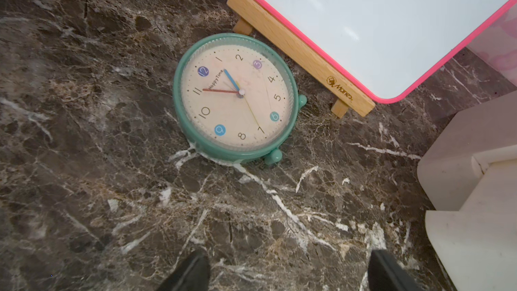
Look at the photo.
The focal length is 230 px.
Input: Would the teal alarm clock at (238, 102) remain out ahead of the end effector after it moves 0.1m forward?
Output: Yes.
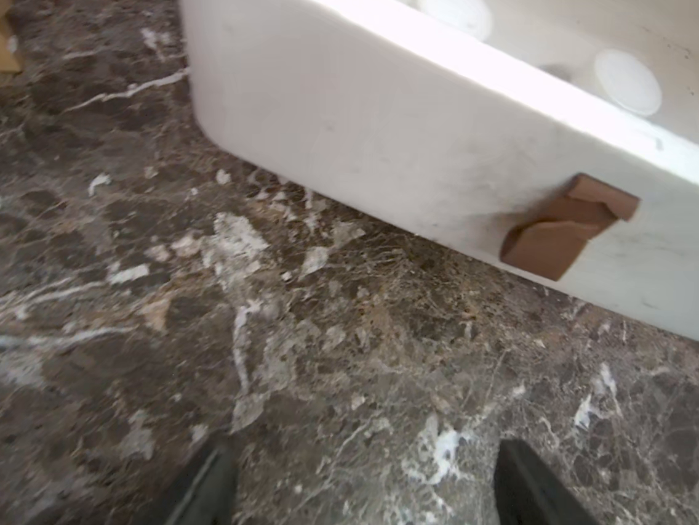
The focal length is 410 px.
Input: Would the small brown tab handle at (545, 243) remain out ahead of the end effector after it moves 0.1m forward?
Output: No.
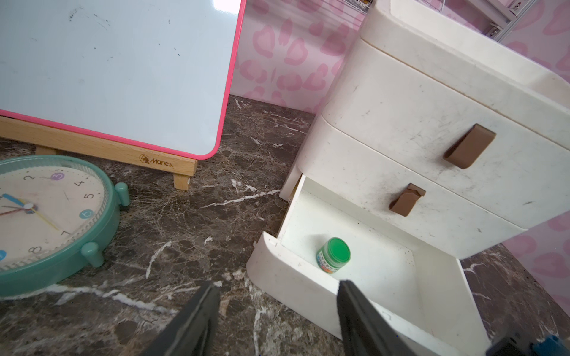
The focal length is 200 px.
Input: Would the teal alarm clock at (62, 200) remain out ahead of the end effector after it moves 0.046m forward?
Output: Yes.
